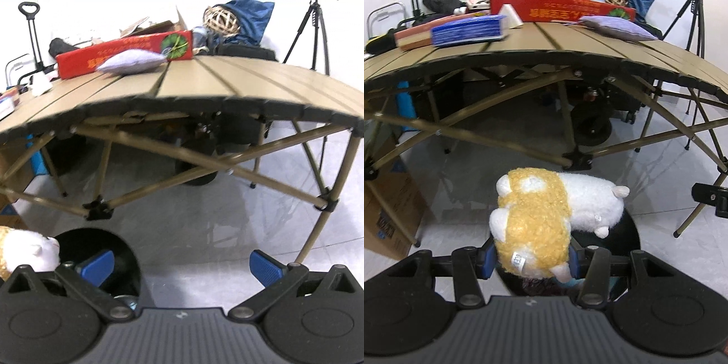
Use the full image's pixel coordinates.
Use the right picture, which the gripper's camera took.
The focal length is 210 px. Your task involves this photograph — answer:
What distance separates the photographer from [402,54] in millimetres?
175

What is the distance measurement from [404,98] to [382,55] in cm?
66.7

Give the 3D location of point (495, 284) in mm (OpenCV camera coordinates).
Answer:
(-124, 254, 464)

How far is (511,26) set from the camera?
24.3 centimetres

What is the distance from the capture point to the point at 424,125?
0.234m

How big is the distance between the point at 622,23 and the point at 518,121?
754 mm

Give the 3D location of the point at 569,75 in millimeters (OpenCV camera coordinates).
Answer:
(28, -123, 218)

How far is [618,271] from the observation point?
3.51 inches

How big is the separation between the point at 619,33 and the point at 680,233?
592 millimetres

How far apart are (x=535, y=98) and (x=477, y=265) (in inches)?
44.65

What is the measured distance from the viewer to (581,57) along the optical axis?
0.433 ft

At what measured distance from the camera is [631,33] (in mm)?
230

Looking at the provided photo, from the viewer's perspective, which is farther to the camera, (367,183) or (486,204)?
(486,204)

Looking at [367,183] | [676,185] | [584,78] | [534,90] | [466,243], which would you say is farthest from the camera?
[534,90]

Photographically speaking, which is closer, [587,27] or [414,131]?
[587,27]

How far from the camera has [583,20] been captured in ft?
0.943

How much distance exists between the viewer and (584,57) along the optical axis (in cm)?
13.2
